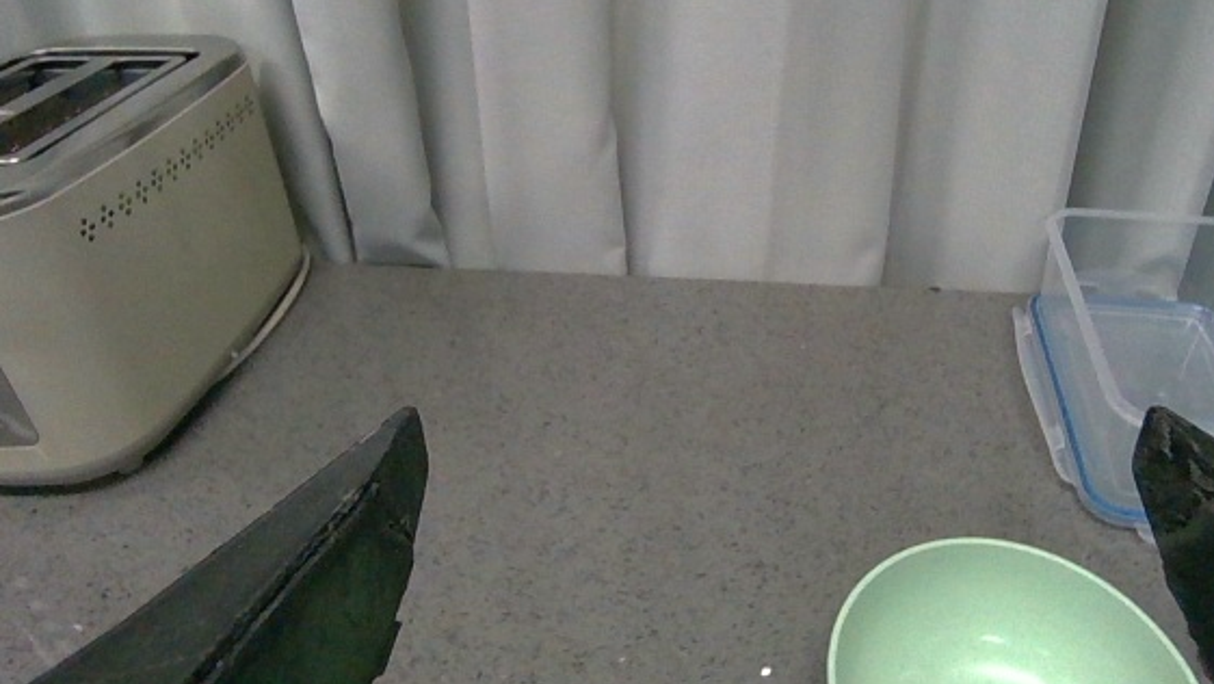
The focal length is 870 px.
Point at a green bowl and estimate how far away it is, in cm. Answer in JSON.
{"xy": [974, 641], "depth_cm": 37.0}
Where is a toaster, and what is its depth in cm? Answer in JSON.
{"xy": [152, 247], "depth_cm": 47.6}
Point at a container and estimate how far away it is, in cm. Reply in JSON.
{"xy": [1156, 310], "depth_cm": 59.8}
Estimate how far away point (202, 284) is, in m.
0.52
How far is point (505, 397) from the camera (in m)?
0.53
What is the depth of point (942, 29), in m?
0.56
